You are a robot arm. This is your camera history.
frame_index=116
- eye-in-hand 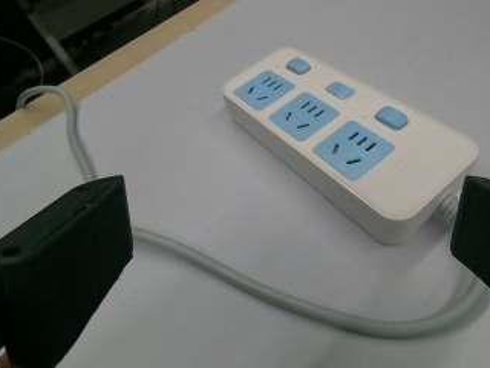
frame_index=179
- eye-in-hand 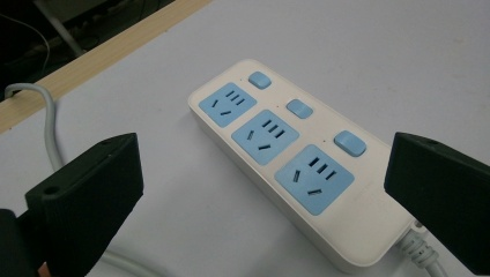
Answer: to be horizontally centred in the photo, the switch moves left.
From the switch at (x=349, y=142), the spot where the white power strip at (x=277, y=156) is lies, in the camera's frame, 4.3 cm left, 0.9 cm down and 0.4 cm forward.
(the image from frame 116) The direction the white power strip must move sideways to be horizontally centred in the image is left.
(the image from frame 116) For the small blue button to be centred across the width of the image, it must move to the left.
